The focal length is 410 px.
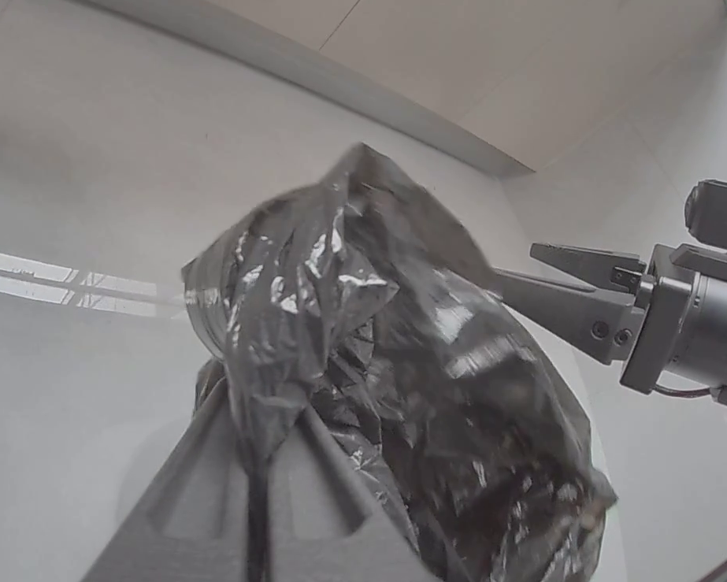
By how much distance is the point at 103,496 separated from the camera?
284mm

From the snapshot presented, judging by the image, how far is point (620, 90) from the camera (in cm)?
87.6

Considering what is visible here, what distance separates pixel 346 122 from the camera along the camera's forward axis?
30.09 inches

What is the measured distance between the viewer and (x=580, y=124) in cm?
96.2

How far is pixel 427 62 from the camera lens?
66.2cm

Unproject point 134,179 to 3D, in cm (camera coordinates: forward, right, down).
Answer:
(39.5, -25.4, -11.7)

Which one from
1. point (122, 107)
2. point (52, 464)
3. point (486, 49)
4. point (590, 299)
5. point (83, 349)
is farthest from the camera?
point (486, 49)

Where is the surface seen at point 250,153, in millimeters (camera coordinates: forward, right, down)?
(543, -157, -192)

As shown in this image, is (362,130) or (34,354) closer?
(34,354)

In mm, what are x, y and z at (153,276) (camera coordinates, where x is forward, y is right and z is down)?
(380, -208, -7)

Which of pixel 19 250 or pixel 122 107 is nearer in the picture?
pixel 19 250

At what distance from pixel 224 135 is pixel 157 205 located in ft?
0.568

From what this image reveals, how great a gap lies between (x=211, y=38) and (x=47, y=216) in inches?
17.14

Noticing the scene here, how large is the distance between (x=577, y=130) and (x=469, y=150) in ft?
0.965

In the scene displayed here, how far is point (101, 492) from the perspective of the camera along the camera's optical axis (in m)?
0.284

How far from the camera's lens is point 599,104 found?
2.976 feet

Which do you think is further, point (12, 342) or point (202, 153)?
point (202, 153)

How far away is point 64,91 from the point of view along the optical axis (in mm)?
357

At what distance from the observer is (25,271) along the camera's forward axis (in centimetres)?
28.6

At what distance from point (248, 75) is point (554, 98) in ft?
2.241

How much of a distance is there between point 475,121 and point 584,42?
0.284 meters

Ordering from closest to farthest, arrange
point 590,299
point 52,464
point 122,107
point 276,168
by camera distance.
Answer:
1. point 590,299
2. point 52,464
3. point 122,107
4. point 276,168

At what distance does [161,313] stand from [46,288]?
113mm
